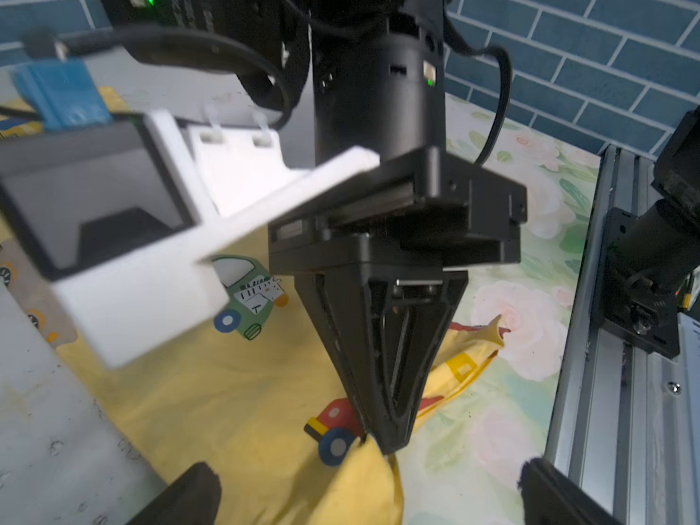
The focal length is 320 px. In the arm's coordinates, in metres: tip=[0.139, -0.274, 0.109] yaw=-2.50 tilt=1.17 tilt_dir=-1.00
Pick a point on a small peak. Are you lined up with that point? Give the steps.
Small peak: at (381, 452)
Spot straight below the gripper: (336, 510)
Gap right in the picture ≈ 0.012 m
Gap up in the picture ≈ 0.013 m
Picture right, in the arm's axes = (cos(yaw), sin(yaw)) = (cos(-2.50), sin(-2.50)) = (-0.801, -0.598)
Picture up, in the arm's axes = (-sin(yaw), cos(yaw)) = (0.598, -0.801)
Move = gap right * picture right + gap up * picture up = 0.012 * (-0.801, -0.598) + 0.013 * (0.598, -0.801) = (-0.002, -0.018) m
Target = tip + move = (0.139, -0.274) + (-0.002, -0.018) = (0.137, -0.292) m
Distance to move = sqrt((-0.002)^2 + (-0.018)^2) = 0.018 m
Lined up (within 0.02 m)? 0.018 < 0.02, so yes
